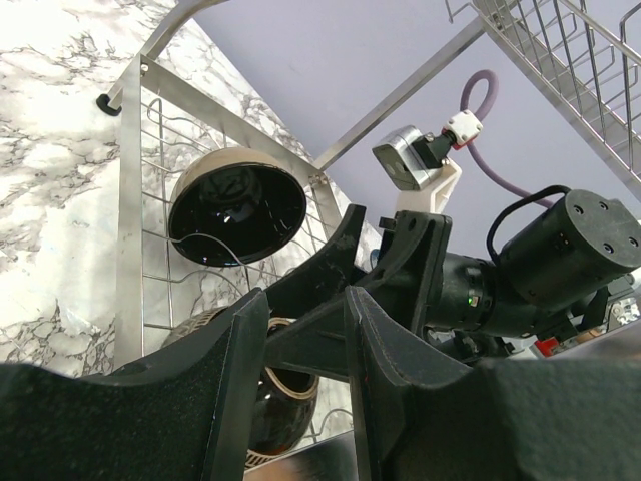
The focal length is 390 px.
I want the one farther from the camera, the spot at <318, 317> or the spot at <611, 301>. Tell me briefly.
the spot at <611, 301>
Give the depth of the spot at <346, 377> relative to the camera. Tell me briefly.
Maybe 0.22 m.
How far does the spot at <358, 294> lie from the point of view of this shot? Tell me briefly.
Looks like 0.13 m.
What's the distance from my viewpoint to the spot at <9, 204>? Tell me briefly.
Somewhere near 0.27 m.
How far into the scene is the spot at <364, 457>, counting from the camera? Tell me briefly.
I'd estimate 0.09 m.
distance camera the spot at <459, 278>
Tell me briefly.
I'd estimate 0.26 m.
